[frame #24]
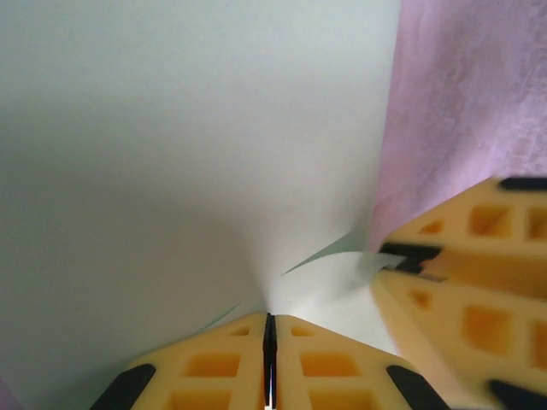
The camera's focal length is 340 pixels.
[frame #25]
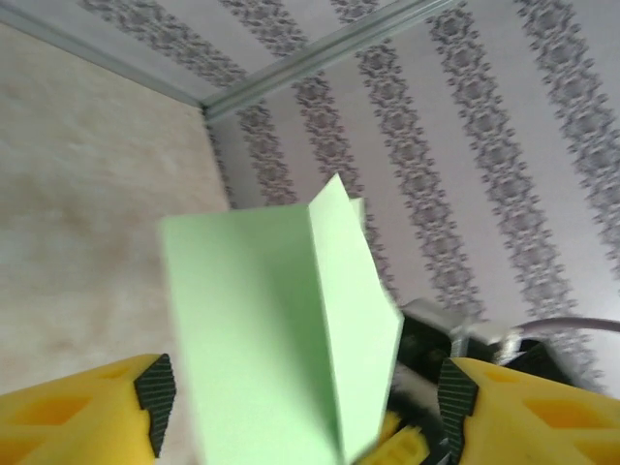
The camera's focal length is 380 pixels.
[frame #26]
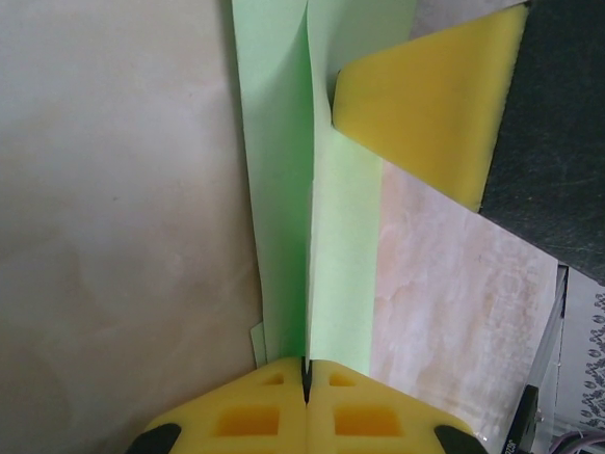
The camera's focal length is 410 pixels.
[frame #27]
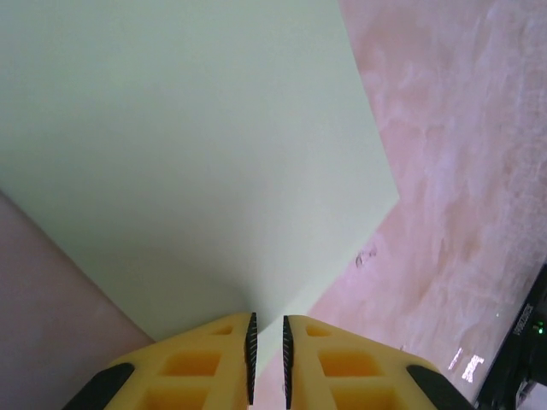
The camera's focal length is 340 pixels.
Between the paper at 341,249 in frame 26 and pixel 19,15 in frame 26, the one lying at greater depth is the paper at 341,249 in frame 26.
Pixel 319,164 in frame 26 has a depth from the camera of 0.09 m.
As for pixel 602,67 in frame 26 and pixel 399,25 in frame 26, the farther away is pixel 399,25 in frame 26.
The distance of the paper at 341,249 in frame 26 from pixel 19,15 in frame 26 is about 0.08 m.
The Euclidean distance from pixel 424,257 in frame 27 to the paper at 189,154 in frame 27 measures 0.14 m.
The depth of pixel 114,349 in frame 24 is 0.06 m.
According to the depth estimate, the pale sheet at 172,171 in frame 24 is 0.06 m from the camera.
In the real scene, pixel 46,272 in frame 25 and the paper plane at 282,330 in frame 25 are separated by 0.33 m, point to point.
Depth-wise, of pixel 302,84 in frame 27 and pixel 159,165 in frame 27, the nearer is pixel 159,165 in frame 27.
